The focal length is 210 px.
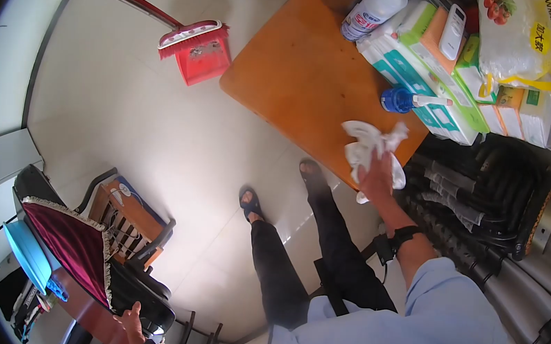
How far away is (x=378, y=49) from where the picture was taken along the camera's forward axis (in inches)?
15.26

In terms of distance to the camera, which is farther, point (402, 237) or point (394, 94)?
point (394, 94)

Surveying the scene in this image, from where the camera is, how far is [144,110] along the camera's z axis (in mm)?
960

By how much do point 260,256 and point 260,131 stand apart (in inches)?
21.70

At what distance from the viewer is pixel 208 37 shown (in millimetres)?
730

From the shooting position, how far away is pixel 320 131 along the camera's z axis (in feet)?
1.773

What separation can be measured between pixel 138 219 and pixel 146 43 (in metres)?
0.995

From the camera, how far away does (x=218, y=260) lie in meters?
1.251

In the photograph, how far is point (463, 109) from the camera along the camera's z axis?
32.5 centimetres

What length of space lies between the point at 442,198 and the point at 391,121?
1.070 ft

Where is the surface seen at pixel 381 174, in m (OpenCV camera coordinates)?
(0.293, 0.007, 0.535)

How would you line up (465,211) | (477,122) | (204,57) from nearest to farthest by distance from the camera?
(477,122) < (465,211) < (204,57)

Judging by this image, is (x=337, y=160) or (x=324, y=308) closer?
(x=324, y=308)

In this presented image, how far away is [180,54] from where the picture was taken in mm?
795

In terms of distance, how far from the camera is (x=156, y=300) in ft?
1.784

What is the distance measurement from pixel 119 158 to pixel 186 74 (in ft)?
2.337

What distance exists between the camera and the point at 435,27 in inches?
9.01

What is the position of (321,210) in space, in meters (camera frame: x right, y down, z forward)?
(0.175, 0.146, 0.786)

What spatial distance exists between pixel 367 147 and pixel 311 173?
483 millimetres

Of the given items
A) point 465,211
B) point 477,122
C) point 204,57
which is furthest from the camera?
point 204,57

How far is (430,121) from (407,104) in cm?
14.0

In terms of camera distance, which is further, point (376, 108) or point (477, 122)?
point (376, 108)

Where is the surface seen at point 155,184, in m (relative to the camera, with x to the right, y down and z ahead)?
(-0.688, 0.071, 1.074)
